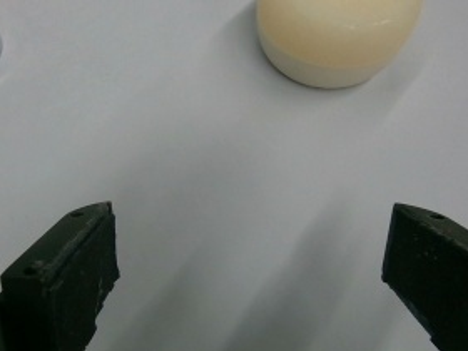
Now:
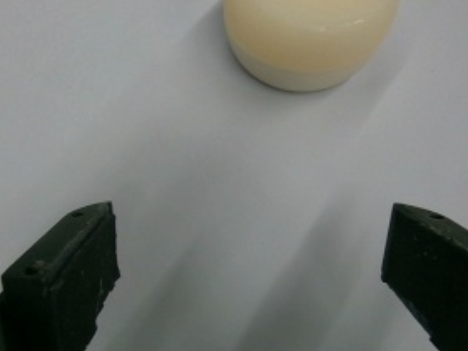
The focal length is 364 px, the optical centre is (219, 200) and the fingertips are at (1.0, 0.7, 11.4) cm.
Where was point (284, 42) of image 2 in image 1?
[315, 38]
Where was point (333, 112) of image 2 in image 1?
[353, 110]
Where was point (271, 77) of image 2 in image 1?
[298, 72]
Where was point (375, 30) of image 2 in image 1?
[399, 31]
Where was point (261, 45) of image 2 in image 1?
[292, 40]
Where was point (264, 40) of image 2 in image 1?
[296, 36]
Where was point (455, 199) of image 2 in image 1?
[462, 201]
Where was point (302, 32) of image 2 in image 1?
[332, 29]
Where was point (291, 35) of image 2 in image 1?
[322, 32]
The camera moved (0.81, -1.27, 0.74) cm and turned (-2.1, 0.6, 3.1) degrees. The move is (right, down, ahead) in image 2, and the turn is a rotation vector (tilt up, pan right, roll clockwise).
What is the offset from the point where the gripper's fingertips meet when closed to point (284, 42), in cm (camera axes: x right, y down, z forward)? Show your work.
Same point in image 1: (315, 38)
Lens distortion: small
With the camera's turn undone = (315, 38) rotated by (2.1, -0.6, -3.1) degrees = (303, 17)
Shift in y = 17 - 42 = -25 px
Pixels from centre = 17 - 200 = -183 px
Depth = (focal length * move down - pixels from centre * move ahead) / shift = (364 * (-1.27) - (-183) * 0.74) / (-25) = (-462.28 - (-135.42)) / (-25) = -326.86 / (-25) = 13.1 cm
Right of the camera = (x - centre x) * depth / focal length = (284 - 219) * 13.1 / 364 = 2.3 cm
Down from the camera = (y - centre y) * depth / focal length = (42 - 200) * 13.1 / 364 = -5.7 cm
From the fingertips = (right, down, depth) - fingertips = (2.3, -5.7, 13.1) - (1.0, 0.7, 11.4) = (1.3, -6.4, 1.7) cm
Would the fingertips close on that exact spot? no
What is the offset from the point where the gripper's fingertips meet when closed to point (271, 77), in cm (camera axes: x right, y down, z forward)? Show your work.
Same point in image 1: (298, 72)
Lens distortion: small
With the camera's turn undone = (298, 72) rotated by (2.1, -0.6, -3.1) degrees = (288, 53)
Shift in y = 53 - 77 = -24 px
Pixels from centre = 53 - 200 = -147 px
Depth = (focal length * move down - pixels from centre * move ahead) / shift = (364 * (-1.27) - (-147) * 0.74) / (-24) = (-462.28 - (-108.78)) / (-24) = -353.5 / (-24) = 14.7 cm
Right of the camera = (x - centre x) * depth / focal length = (271 - 219) * 14.7 / 364 = 2.1 cm
Down from the camera = (y - centre y) * depth / focal length = (77 - 200) * 14.7 / 364 = -5.0 cm
From the fingertips = (right, down, depth) - fingertips = (2.1, -5.0, 14.7) - (1.0, 0.7, 11.4) = (1.1, -5.7, 3.3) cm
Would the fingertips close on that exact spot? no
